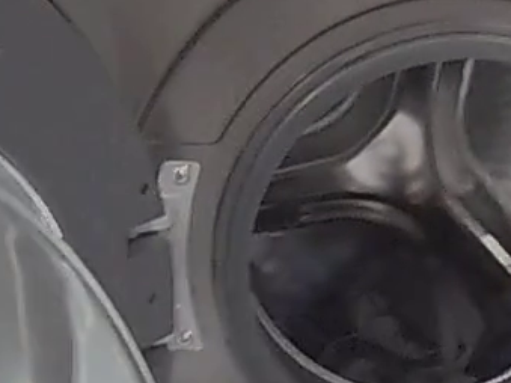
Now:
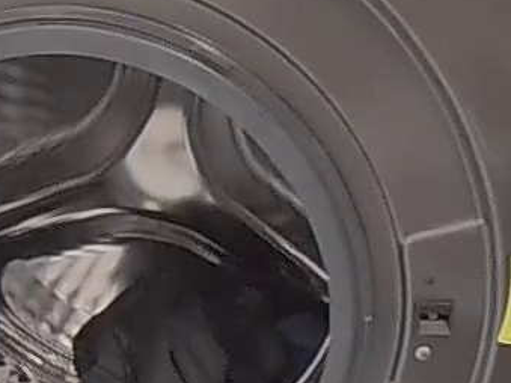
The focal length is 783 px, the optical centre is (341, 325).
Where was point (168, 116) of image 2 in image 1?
[404, 123]
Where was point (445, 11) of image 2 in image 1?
out of view
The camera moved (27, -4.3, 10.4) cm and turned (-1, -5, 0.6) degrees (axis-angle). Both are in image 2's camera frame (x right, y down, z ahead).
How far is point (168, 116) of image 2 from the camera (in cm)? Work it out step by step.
Same point in image 1: (404, 123)
Lens distortion: too large to triangulate
Depth: about 63.9 cm
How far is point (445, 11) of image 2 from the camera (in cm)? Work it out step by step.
Same point in image 1: out of view, so can't triangulate
Depth: about 34.3 cm
